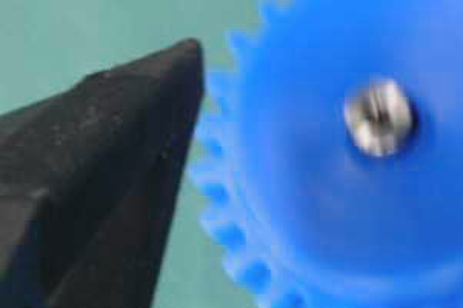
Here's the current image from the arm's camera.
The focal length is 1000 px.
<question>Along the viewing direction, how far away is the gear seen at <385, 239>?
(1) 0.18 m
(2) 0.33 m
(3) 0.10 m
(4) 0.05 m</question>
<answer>(1) 0.18 m</answer>
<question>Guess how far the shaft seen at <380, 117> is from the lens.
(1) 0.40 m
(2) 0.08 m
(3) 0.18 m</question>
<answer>(3) 0.18 m</answer>
